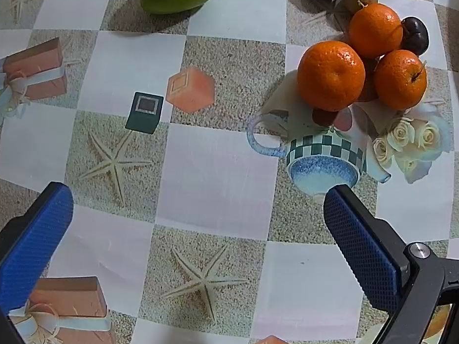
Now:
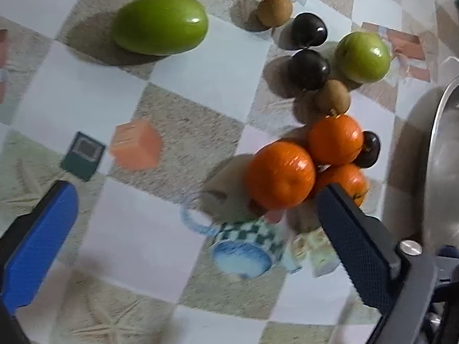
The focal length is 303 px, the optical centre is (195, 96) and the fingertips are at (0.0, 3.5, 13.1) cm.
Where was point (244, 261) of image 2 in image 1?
[326, 177]
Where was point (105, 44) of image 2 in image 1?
[143, 19]
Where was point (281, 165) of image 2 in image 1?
[322, 57]
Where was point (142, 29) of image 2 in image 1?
out of view
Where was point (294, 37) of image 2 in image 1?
out of view
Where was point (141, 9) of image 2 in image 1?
out of view
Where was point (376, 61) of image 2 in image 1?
out of view
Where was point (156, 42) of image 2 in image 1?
out of view
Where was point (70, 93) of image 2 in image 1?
[122, 65]
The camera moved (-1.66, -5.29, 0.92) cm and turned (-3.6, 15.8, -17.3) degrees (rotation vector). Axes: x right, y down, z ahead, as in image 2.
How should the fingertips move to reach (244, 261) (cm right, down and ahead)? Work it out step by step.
Match in image 1: (326, 177)
Lens distortion: too large to triangulate
Estimated depth ≈ 17.0 cm
Right of the camera ≈ 3.1 cm
Down from the camera ≈ 10.5 cm
Offset = (right, down, depth) - fingertips = (3.1, 10.5, 17.0) - (0.0, 3.5, 13.1) = (3.1, 7.0, 3.9) cm
Between the fingers? no
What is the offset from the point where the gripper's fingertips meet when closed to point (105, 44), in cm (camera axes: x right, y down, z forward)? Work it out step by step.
Match in image 1: (143, 19)
Lens distortion: small
Without the rotation = (143, 19) rotated by (3.6, -15.8, 17.3) degrees = (82, -35)
Parallax in y = -35 - 44 = -79 px
Pixels from centre = -35 - 96 = -131 px
Depth = (focal length · move down - pixels from centre · move ahead) / parallax = (303 · (-5.29) - (-131) · 0.92) / (-79) = (-1602.87 - (-120.52)) / (-79) = -1482.35 / (-79) = 18.8 cm
Right of the camera ≈ -5.8 cm
Down from the camera ≈ -3.4 cm
Offset = (right, down, depth) - fingertips = (-5.8, -3.4, 18.8) - (0.0, 3.5, 13.1) = (-5.8, -6.9, 5.7) cm
Between the fingers? no
